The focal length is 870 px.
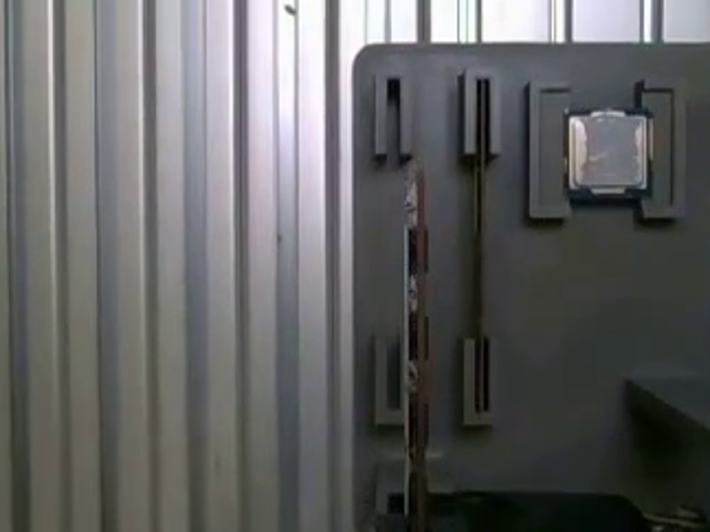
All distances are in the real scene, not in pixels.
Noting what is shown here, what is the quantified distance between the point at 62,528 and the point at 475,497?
18.5 centimetres

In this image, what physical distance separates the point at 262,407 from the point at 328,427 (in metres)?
0.03

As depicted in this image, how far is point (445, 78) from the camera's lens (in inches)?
14.59

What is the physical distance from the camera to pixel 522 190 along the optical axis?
372 millimetres

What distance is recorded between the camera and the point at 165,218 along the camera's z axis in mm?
380

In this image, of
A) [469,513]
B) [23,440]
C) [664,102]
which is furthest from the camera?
[23,440]

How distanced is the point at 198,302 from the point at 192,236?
0.03m

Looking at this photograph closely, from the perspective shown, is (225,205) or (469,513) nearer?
(469,513)

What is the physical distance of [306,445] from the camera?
383 millimetres

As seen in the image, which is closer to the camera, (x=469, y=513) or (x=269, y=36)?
(x=469, y=513)

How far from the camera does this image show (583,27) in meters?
0.38

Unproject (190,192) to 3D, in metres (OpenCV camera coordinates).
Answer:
(-0.072, -0.032, 0.380)

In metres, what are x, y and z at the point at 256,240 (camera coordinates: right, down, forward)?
(-0.043, -0.011, 0.380)

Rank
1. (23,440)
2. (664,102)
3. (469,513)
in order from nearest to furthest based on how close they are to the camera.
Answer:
(469,513), (664,102), (23,440)

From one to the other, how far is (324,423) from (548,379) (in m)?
0.10

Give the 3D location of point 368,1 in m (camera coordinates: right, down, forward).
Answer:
(0.006, -0.115, 0.377)

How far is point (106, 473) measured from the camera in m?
0.39

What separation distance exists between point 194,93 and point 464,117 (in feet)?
0.39

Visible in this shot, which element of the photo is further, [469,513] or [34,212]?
[34,212]

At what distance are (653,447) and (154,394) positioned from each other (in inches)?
8.64

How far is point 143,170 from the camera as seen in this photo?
1.246 feet

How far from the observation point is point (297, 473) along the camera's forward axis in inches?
15.08

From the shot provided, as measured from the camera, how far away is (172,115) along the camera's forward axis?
37.9 centimetres
